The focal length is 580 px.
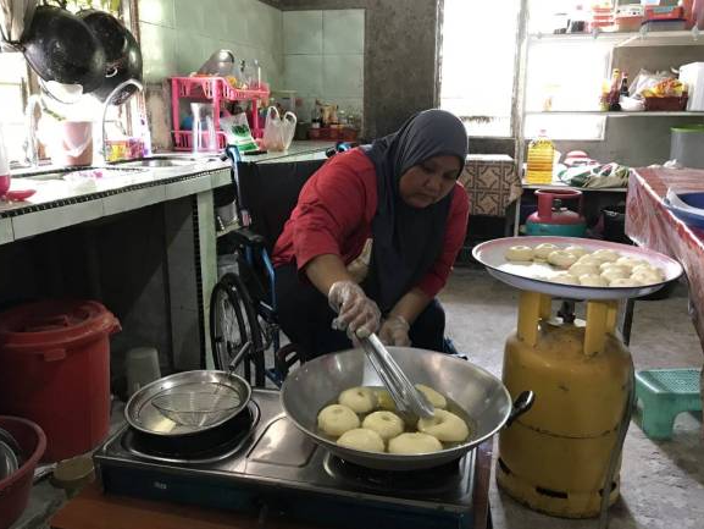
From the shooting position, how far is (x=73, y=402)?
1.75 meters

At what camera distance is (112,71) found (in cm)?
236

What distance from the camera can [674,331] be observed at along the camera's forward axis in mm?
2935

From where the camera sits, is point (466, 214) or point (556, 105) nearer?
point (466, 214)

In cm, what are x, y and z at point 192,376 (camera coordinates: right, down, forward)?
(-32, 22, 115)

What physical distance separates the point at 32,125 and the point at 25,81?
0.20 meters

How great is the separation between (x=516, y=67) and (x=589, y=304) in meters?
3.20

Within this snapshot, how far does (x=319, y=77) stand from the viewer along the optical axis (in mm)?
4390

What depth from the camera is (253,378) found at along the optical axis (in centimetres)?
201

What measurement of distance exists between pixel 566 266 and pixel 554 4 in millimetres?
3318

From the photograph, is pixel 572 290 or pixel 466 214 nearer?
pixel 572 290

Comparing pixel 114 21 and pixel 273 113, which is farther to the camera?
pixel 273 113

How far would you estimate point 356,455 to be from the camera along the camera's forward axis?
823 mm

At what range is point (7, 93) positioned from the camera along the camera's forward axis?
218 cm

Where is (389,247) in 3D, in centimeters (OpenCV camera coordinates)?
(11, -5, 162)

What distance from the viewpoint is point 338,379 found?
113cm

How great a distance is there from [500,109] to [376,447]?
3.83 m

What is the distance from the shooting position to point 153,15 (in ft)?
9.23

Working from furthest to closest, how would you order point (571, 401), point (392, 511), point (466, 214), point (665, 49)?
point (665, 49) > point (466, 214) > point (571, 401) > point (392, 511)

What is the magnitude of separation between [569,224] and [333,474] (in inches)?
120

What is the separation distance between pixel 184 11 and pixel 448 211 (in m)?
2.17

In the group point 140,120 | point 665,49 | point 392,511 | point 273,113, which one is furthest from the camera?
point 665,49

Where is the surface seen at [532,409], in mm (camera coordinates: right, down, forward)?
(467, 376, 1492)
